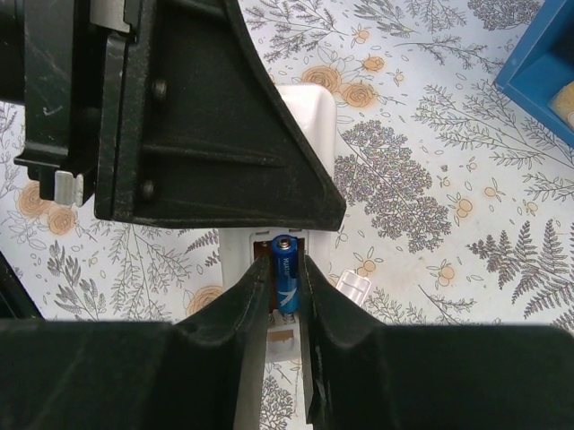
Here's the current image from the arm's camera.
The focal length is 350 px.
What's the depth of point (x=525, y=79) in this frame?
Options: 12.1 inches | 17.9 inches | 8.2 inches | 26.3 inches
12.1 inches

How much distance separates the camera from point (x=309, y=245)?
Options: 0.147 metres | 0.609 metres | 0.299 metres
0.147 metres

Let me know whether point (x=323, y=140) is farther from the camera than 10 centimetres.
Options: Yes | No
Yes

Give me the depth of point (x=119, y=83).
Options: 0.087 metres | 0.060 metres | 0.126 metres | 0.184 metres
0.087 metres

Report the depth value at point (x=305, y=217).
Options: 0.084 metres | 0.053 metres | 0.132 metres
0.132 metres

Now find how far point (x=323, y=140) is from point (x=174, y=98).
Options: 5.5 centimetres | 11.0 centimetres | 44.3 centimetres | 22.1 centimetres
5.5 centimetres

